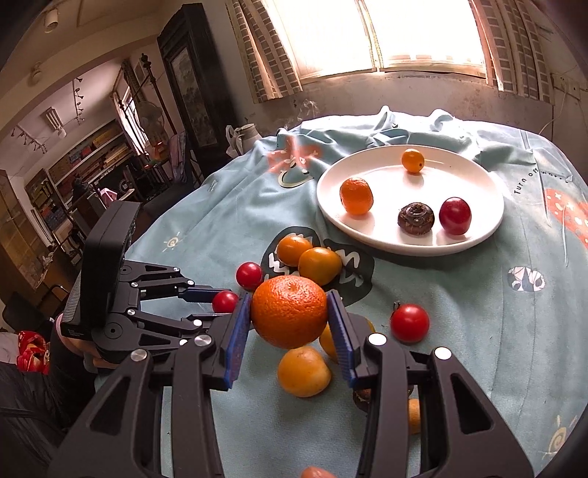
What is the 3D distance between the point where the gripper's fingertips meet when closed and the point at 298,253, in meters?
0.108

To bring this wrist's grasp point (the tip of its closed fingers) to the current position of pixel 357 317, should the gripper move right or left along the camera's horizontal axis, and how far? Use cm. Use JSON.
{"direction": "right", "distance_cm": 2.8}

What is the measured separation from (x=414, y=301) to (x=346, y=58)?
3.886ft

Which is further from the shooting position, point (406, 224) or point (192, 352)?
point (406, 224)

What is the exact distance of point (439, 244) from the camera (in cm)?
19.7

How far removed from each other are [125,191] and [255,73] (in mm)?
3703

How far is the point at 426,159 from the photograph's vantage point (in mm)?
309

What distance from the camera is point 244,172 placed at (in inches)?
18.17

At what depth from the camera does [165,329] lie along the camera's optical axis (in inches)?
6.04

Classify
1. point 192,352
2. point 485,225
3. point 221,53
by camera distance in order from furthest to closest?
point 221,53 → point 485,225 → point 192,352

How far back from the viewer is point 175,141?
1.752 metres

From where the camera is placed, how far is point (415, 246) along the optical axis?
173 mm

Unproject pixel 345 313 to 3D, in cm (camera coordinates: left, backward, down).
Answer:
(-2.4, -9.5, 3.3)

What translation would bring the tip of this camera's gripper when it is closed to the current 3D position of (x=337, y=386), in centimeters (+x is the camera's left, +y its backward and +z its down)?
(-3.3, -1.2, 7.3)

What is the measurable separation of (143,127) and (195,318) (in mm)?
2586

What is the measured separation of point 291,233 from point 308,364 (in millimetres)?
179

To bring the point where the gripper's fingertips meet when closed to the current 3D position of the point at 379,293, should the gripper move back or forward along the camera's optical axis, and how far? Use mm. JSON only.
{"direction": "forward", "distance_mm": 59}

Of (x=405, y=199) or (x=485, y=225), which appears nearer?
(x=485, y=225)

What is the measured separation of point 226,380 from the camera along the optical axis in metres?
0.063

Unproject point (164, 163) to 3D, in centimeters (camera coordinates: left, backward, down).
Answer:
(161.7, -243.5, -97.4)

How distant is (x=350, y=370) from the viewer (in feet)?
0.225

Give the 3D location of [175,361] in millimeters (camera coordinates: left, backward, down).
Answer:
(39, -62, 41)

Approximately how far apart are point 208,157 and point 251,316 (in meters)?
1.943

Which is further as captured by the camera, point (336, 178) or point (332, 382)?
point (336, 178)

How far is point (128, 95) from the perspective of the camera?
90.28 inches

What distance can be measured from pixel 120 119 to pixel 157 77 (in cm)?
205.9

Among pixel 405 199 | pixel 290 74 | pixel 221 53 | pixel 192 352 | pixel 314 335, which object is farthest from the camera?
pixel 221 53
